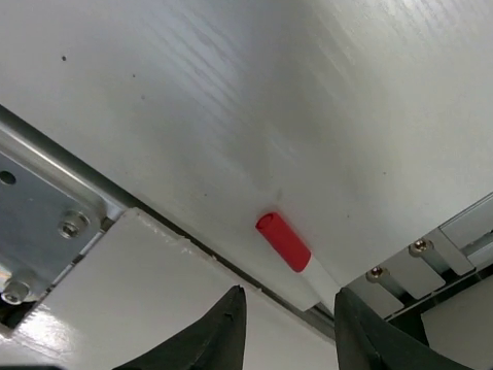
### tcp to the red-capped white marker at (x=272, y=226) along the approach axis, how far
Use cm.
4.3

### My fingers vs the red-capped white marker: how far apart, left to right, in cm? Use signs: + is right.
-0.8

